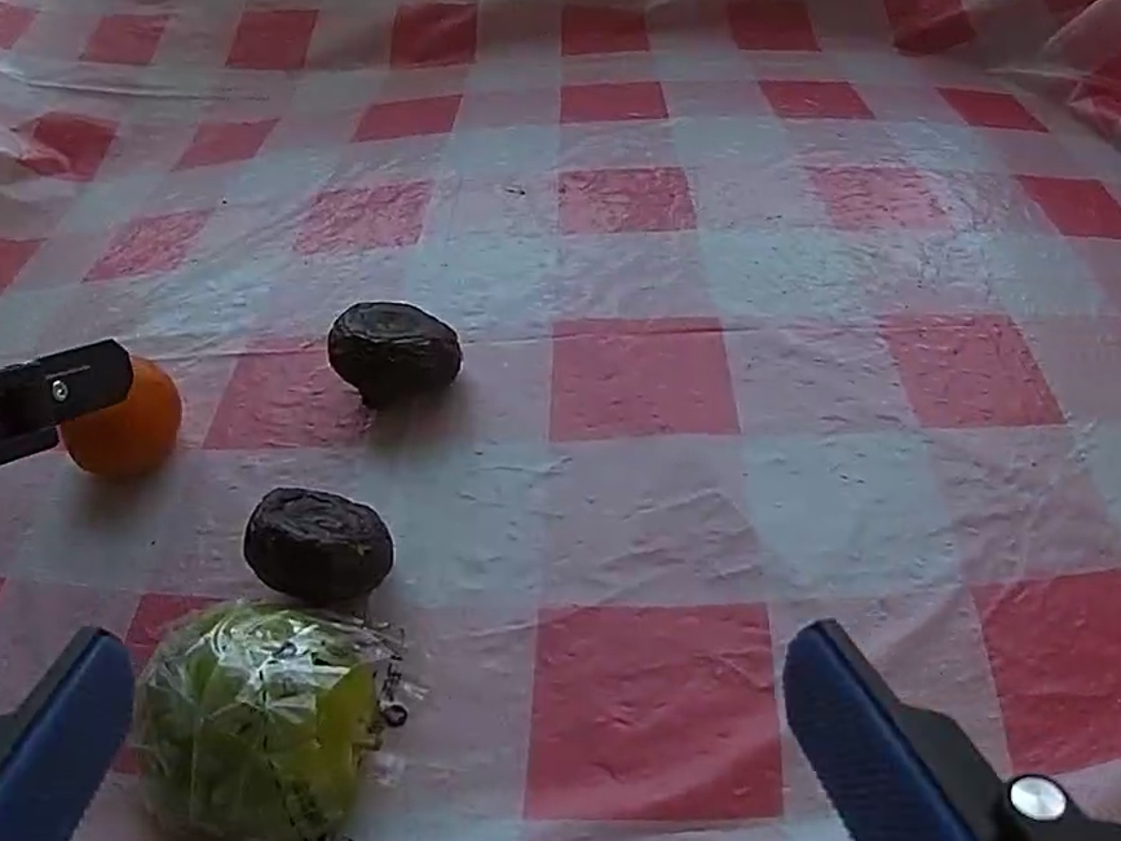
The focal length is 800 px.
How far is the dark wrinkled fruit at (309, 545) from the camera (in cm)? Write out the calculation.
Real size ≈ 3.6 cm
Edge pixels: (247, 526), (389, 569)
Apparent size = √((389 − 247)² + (569 − 526)²) = 148 px
Depth = focal length × real size / apparent size = 800 × 3.6 / 148 = 19.5 cm
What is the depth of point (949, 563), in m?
0.177
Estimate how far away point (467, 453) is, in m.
0.234
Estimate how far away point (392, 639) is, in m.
0.192
